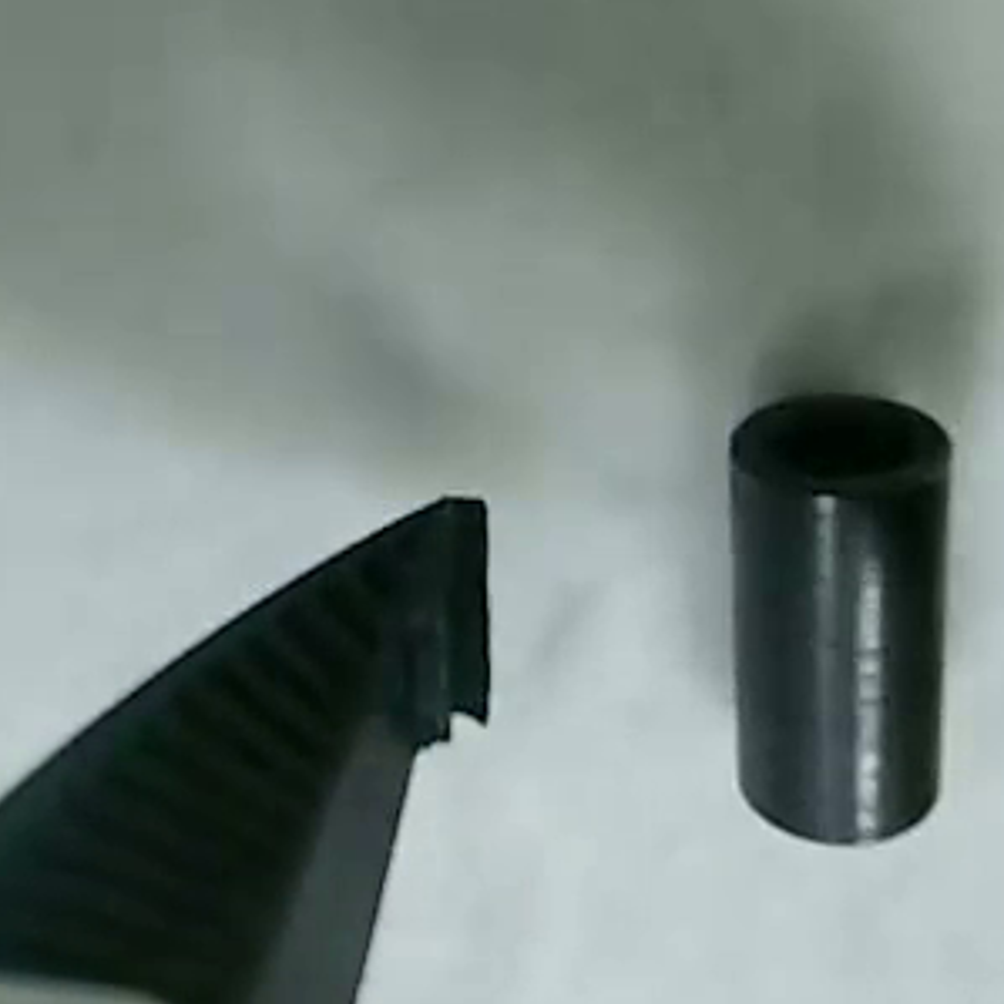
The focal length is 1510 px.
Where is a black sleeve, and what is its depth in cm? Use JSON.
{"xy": [841, 616], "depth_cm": 13.1}
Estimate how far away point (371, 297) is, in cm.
13.5
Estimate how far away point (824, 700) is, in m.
0.135
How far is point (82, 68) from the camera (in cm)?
12.4
